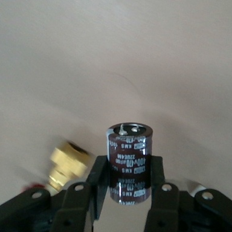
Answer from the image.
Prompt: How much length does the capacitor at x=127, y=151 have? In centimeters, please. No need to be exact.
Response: 5 cm

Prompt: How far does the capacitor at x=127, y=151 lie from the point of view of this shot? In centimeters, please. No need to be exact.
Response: 14 cm

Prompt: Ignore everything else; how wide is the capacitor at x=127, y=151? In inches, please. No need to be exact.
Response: 1 in

